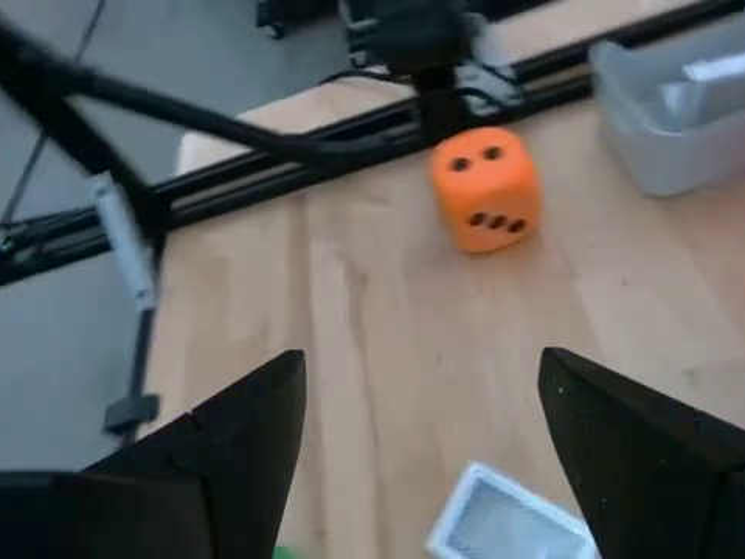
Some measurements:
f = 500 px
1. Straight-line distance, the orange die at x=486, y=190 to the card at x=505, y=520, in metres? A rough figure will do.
0.24 m
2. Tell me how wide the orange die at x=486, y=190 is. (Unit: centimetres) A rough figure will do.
8 cm
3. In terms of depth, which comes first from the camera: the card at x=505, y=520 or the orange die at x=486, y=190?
the card
